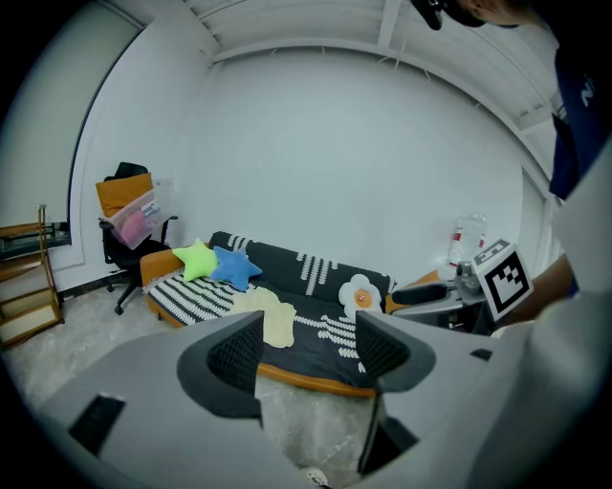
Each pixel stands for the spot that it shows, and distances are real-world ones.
How far is point <330, 198> located from point <311, 268>?
20.8 inches

I'd like the distance from the camera to point <330, 198>.
39.4 inches

Taking depth into account, what's the distance between point <225, 228> and point <345, 269>?
41.5 inches

